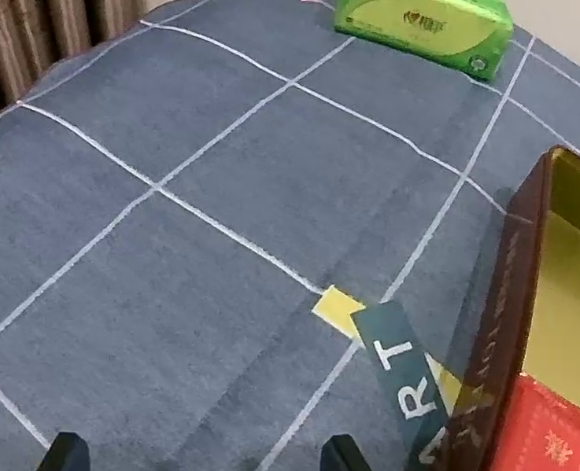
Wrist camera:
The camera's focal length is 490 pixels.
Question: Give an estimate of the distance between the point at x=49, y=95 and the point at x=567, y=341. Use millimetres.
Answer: 343 millimeters.

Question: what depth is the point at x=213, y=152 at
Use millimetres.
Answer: 262 millimeters.

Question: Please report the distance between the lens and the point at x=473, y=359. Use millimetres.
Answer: 205 millimeters.

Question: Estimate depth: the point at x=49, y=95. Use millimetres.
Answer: 278 millimeters.

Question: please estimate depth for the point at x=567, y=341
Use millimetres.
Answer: 229 millimeters.

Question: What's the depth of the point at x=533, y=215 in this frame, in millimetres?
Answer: 218 millimeters.

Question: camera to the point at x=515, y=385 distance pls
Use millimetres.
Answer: 154 millimeters.

